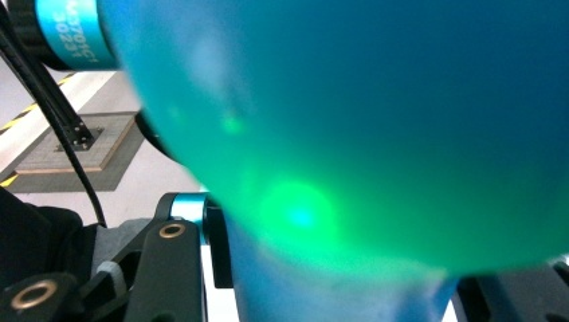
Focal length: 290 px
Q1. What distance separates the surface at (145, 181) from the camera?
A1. 1.193 m

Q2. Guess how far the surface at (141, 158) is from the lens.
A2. 1.307 m

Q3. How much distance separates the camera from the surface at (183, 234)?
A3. 0.075 m

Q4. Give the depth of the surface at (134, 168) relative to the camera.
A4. 1.261 m

